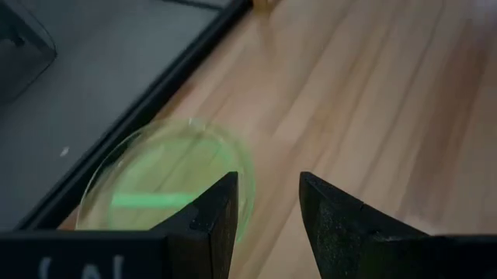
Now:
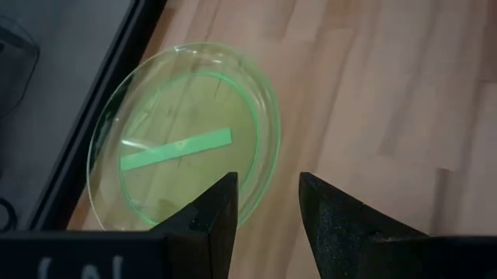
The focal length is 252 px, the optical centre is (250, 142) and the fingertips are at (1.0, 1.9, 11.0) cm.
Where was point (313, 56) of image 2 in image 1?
[292, 156]
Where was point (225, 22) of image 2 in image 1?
[232, 110]
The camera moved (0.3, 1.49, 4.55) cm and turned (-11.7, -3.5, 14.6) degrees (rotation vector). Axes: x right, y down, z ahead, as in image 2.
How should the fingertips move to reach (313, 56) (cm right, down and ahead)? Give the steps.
In image 1: (292, 156)
Lens distortion: small
Without the rotation = (292, 156) rotated by (11.7, 3.5, -14.6) degrees = (304, 91)
Disparity in y = 91 - 56 = 35 px
Pixels from centre = 91 - 142 = -51 px
Depth = (focal length * move down - pixels from centre * move ahead) / disparity = (252 * 1.49 - (-51) * 4.55) / 35 = (375.48 - (-232.05)) / 35 = 607.53 / 35 = 17.4 cm
Right of the camera = (x - centre x) * depth / focal length = (313 - 250) * 17.4 / 252 = 4.3 cm
Down from the camera = (y - centre y) * depth / focal length = (56 - 142) * 17.4 / 252 = -5.9 cm
Offset = (right, down, depth) - fingertips = (4.3, -5.9, 17.4) - (1.0, 1.9, 11.0) = (3.3, -7.8, 6.4) cm
If I closed now, would that point be between the fingertips? no
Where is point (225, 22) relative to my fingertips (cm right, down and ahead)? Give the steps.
In image 1: (232, 110)
Lens distortion: small
Without the rotation = (232, 110) rotated by (11.7, 3.5, -14.6) degrees = (232, 60)
Disparity in y = 60 - 22 = 38 px
Pixels from centre = 60 - 142 = -82 px
Depth = (focal length * move down - pixels from centre * move ahead) / disparity = (252 * 1.49 - (-82) * 4.55) / 38 = (375.48 - (-373.1)) / 38 = 748.58 / 38 = 19.7 cm
Right of the camera = (x - centre x) * depth / focal length = (225 - 250) * 19.7 / 252 = -2.0 cm
Down from the camera = (y - centre y) * depth / focal length = (22 - 142) * 19.7 / 252 = -9.4 cm
Offset = (right, down, depth) - fingertips = (-2.0, -9.4, 19.7) - (1.0, 1.9, 11.0) = (-3.0, -11.3, 8.7) cm
If I closed now, would that point be between the fingertips? no
